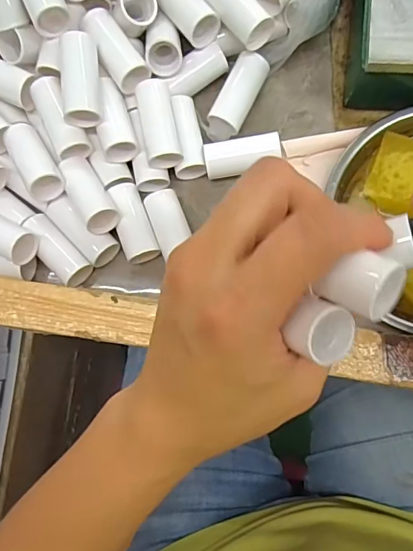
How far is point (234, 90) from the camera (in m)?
0.277
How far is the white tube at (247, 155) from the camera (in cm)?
28.4
